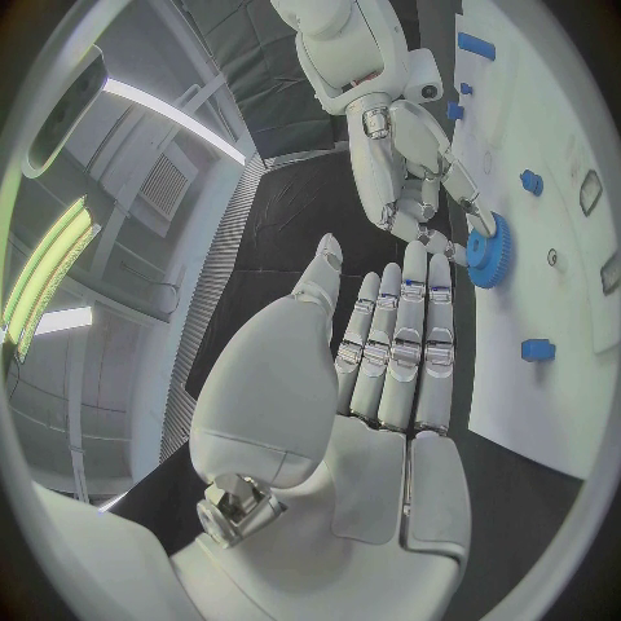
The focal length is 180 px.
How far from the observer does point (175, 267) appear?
1.54 metres

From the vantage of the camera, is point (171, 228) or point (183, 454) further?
point (171, 228)

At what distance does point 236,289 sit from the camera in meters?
1.08

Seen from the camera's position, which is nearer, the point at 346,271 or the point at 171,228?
the point at 346,271

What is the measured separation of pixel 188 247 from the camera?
1.57 metres

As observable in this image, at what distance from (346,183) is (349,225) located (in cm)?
26.8

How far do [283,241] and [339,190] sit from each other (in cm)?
40.1

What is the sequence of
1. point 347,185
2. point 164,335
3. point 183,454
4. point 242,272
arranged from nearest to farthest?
point 183,454 < point 347,185 < point 242,272 < point 164,335

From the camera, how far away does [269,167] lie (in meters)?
1.31

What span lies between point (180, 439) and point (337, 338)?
1374 mm

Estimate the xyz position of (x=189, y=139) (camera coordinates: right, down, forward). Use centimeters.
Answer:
(-154.1, -172.5, 146.1)

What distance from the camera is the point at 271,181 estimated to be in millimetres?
1230

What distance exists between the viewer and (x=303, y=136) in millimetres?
1006

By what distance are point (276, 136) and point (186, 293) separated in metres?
1.35

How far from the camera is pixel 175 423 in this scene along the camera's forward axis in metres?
1.08

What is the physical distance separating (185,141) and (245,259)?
1.79 m

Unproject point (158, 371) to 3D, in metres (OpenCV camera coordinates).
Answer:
(-1.555, 0.478, 1.327)

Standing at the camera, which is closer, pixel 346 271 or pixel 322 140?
pixel 346 271

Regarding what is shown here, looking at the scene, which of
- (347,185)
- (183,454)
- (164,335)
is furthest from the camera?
(164,335)

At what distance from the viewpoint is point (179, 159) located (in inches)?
56.79

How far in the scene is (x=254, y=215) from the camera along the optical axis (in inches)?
47.61

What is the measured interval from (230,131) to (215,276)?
1831 mm

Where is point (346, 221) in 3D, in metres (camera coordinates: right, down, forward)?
(0.164, -0.368, 0.841)
